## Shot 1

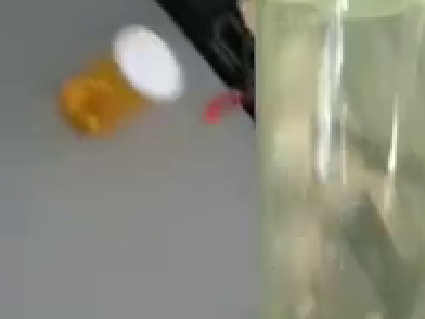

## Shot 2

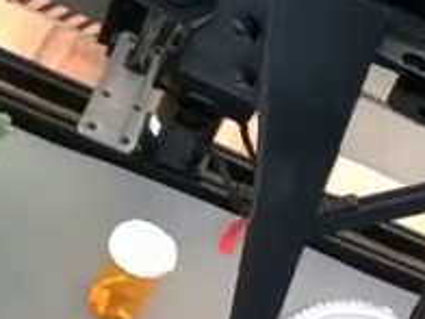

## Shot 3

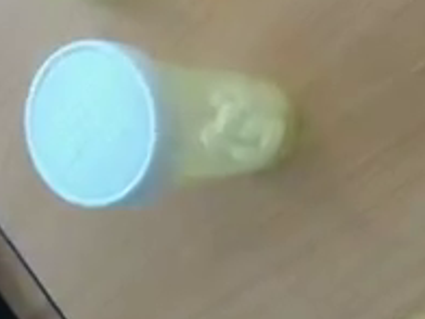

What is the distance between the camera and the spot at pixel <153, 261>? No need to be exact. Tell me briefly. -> Maybe 18 cm.
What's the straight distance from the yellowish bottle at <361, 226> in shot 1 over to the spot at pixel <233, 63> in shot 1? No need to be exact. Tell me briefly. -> Somewhere around 53 cm.
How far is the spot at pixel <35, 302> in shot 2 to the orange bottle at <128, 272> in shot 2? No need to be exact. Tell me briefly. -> Best guess: 7 cm.
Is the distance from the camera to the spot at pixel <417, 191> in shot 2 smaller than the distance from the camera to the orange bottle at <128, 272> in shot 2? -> no
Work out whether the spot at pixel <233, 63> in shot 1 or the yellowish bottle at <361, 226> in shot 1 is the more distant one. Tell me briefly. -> Looks like the spot at pixel <233, 63> in shot 1.
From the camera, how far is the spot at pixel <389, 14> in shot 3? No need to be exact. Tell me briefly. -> Somewhere near 15 cm.
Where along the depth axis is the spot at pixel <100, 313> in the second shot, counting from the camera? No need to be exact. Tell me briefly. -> 49 cm, roughly.
